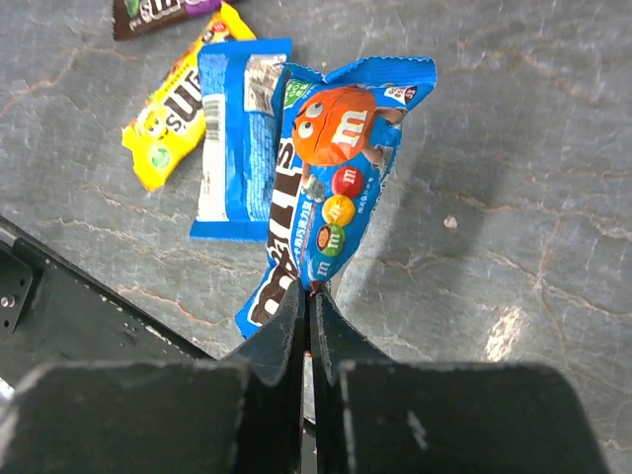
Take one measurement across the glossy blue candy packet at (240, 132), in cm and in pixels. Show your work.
Actual size ≈ 13.4 cm
Edge pixels: (236, 240), (245, 42)
Size in pixels = √((245 − 236)² + (240 − 42)²) = 198 px
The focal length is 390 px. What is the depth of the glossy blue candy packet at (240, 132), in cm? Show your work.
Depth = focal length × actual size / size in pixels = 390 × 13.4 / 198 = 26.4 cm
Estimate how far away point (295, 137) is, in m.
0.13
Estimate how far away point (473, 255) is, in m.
0.22
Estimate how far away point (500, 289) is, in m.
0.21
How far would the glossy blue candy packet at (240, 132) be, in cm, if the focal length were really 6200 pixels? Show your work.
Depth = focal length × actual size / size in pixels = 6200 × 13.4 / 198 = 419.6 cm
